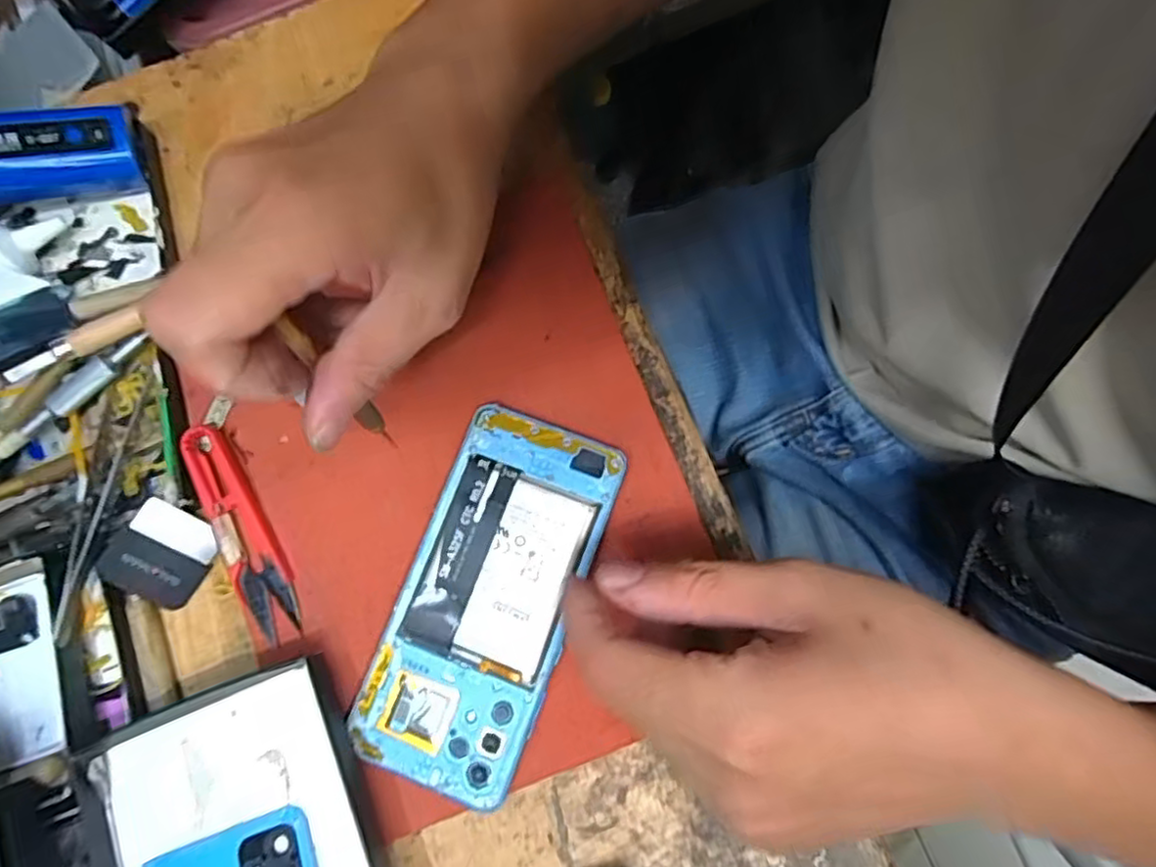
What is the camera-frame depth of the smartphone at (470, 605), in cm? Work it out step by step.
Edges: (560, 425), (415, 783)
Real span across the view ~ 16.2 cm
Apparent span = sqrt((560 - 415)**2 + (783 - 425)**2) = 386 px
Focal length ~ 680 px
Depth = focal length * real span / apparent span = 680 * 16.2 / 386 = 28.5 cm
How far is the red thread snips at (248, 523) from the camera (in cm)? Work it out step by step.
Edges: (186, 431), (282, 645)
Real span across the view ~ 10.3 cm
Apparent span = sqrt((282 - 186)**2 + (645 - 431)**2) = 235 px
Depth = focal length * real span / apparent span = 680 * 10.3 / 235 = 29.8 cm
